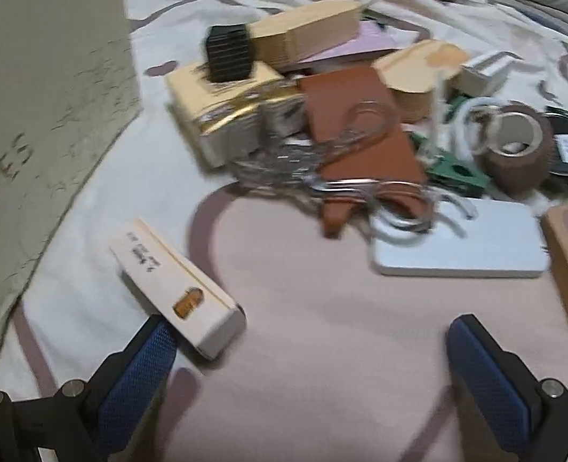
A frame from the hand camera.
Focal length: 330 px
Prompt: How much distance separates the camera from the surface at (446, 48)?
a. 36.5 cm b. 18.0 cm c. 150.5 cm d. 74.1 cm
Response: b.

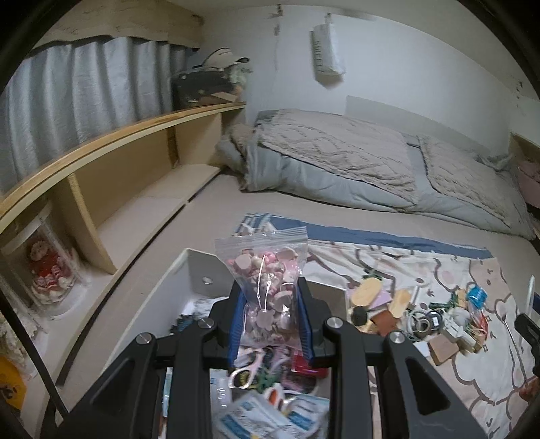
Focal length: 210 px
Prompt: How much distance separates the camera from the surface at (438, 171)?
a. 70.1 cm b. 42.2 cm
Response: a.

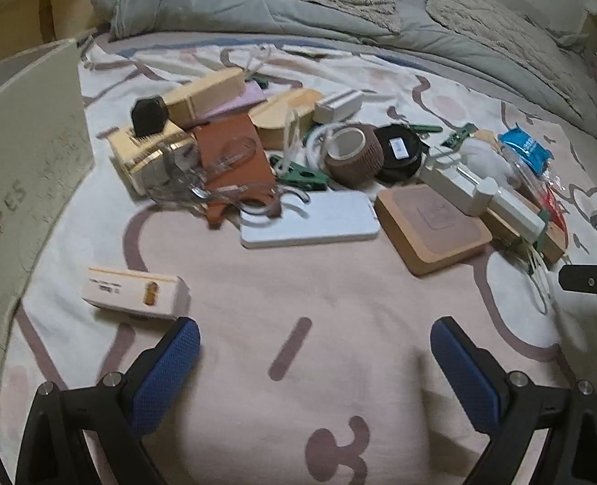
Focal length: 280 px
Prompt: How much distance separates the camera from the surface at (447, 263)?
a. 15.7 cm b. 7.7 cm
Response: a.

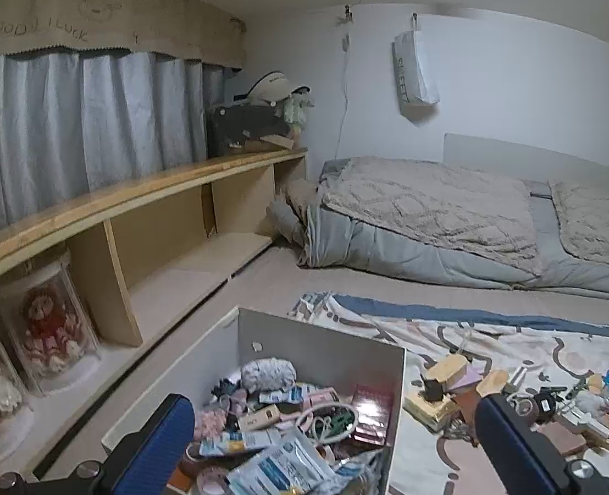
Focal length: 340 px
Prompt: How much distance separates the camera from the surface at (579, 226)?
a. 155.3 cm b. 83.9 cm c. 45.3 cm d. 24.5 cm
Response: b.

